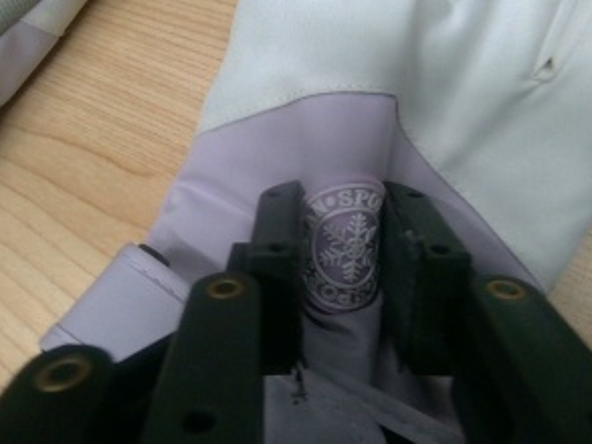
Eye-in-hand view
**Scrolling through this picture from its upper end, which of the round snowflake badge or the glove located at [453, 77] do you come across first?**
the glove

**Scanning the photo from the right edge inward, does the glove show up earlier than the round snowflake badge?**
yes

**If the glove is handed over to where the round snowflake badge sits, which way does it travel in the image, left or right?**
left

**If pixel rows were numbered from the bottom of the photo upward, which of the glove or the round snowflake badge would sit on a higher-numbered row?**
the glove

